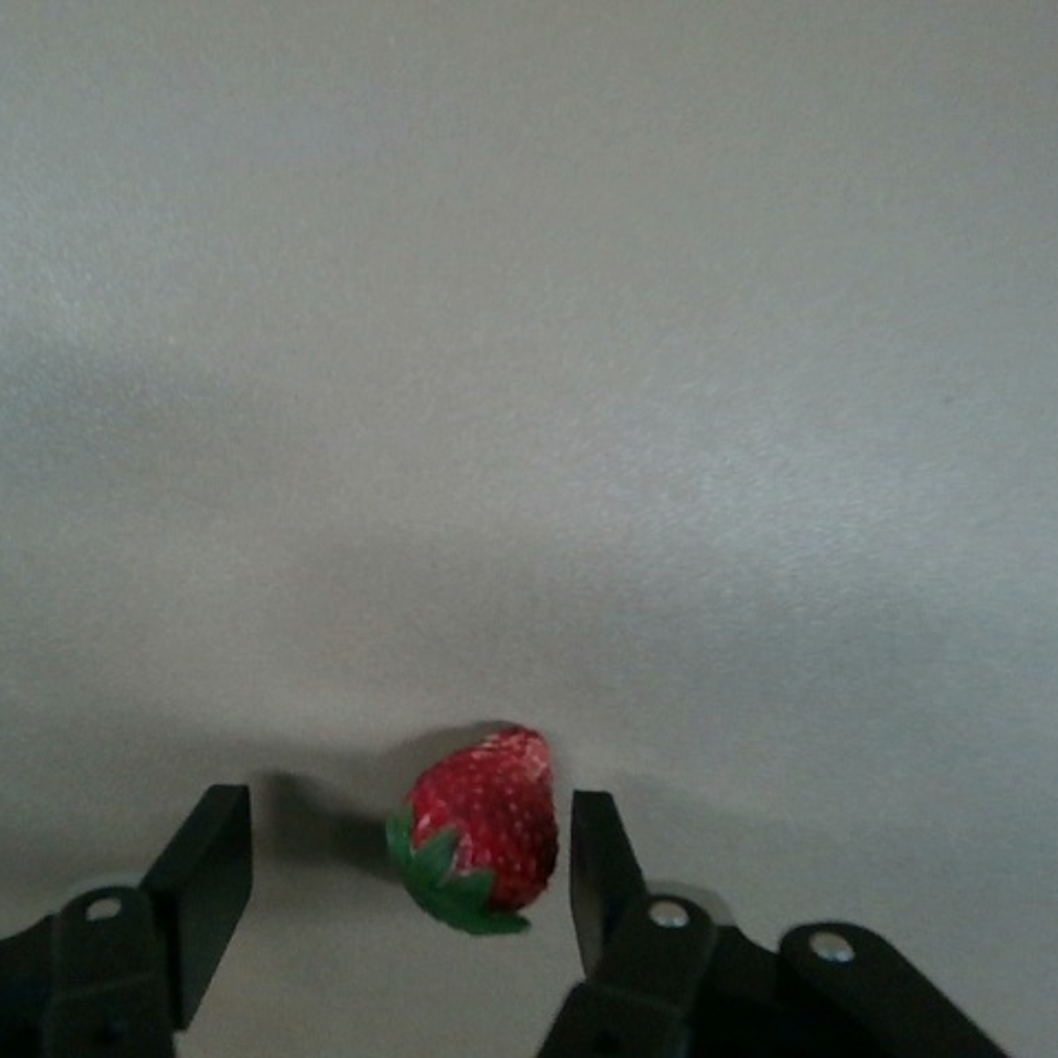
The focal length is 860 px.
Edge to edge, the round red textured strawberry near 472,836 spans 30 millimeters.
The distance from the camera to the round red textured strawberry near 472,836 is 144 millimeters.
